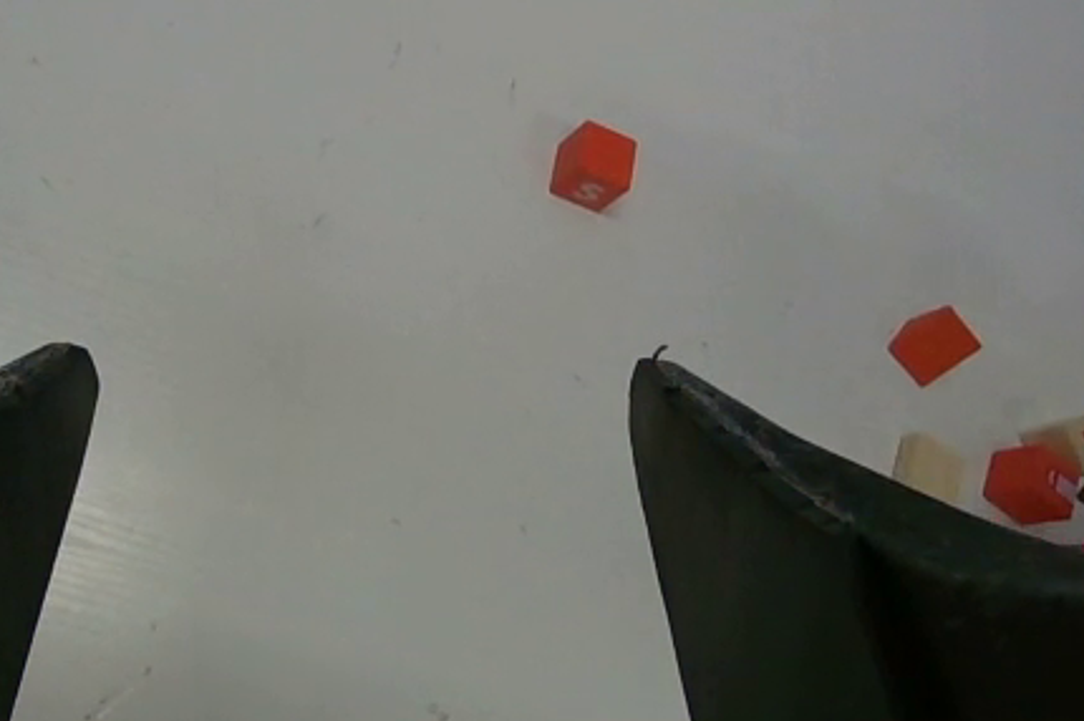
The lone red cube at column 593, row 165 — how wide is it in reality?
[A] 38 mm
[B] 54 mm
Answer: [A]
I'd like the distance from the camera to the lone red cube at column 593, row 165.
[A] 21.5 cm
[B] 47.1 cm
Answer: [B]
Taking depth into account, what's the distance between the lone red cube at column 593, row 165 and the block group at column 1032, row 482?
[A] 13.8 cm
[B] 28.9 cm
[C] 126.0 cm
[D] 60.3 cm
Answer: [B]
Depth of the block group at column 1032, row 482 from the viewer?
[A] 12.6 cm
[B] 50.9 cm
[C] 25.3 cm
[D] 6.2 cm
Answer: [B]
